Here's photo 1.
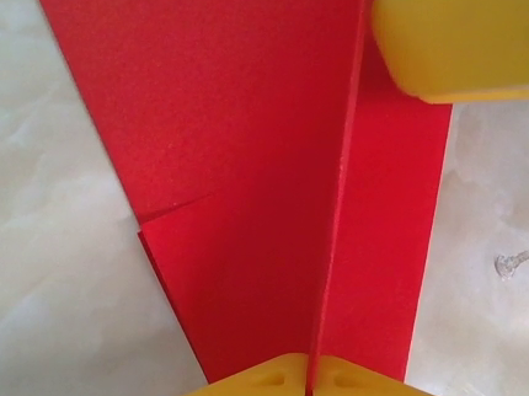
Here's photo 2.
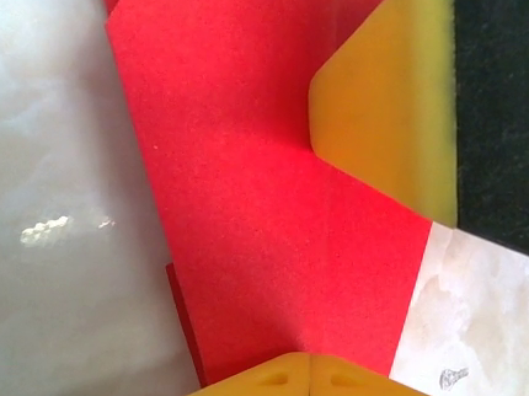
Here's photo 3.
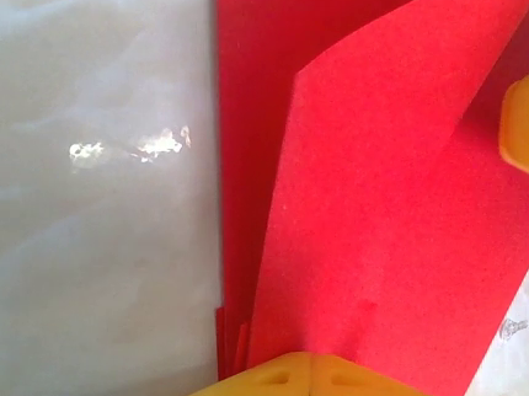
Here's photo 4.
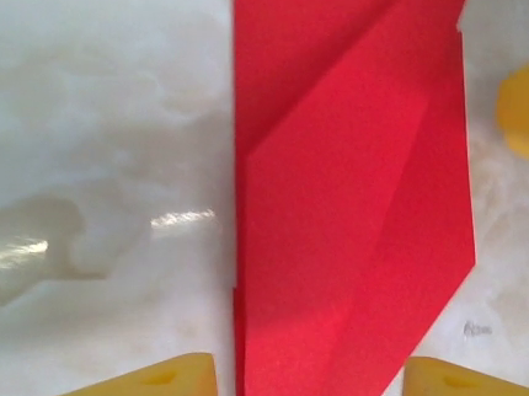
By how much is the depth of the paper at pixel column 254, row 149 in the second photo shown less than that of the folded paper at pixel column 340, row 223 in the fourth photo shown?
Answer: 5.8 centimetres
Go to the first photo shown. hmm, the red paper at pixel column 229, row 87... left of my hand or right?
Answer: left
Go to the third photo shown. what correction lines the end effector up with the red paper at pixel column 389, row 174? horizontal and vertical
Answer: right: 1.7 centimetres, then up: 3.1 centimetres
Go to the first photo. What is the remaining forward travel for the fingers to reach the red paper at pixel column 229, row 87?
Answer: 5.2 centimetres
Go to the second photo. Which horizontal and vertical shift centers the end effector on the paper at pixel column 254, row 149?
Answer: left: 1.2 centimetres, then up: 3.9 centimetres
